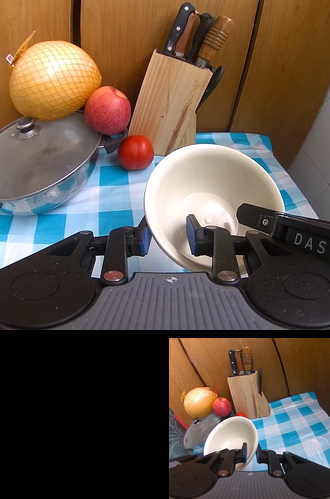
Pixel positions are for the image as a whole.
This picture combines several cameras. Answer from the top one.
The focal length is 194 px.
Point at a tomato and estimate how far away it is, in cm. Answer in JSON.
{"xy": [135, 152], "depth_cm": 34.2}
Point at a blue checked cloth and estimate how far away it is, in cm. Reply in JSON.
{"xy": [109, 196], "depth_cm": 32.1}
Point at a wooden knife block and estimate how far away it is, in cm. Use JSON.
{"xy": [169, 103], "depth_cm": 33.9}
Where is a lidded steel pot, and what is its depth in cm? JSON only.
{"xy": [35, 165], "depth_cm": 22.5}
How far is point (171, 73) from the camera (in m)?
0.299
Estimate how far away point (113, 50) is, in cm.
31.2
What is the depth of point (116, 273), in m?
0.063
